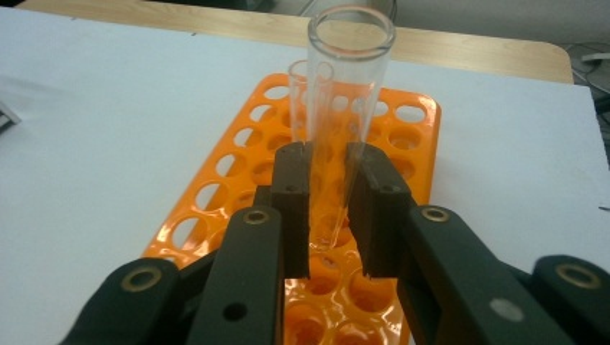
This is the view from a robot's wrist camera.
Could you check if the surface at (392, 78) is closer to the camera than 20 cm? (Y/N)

N.

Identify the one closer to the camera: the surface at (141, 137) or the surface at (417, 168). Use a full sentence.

Depth-wise, of the surface at (141, 137) and the surface at (417, 168), the nearer is the surface at (417, 168).

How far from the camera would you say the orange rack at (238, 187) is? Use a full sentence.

Along the camera's viewing axis, the orange rack at (238, 187) is 16.7 cm out.

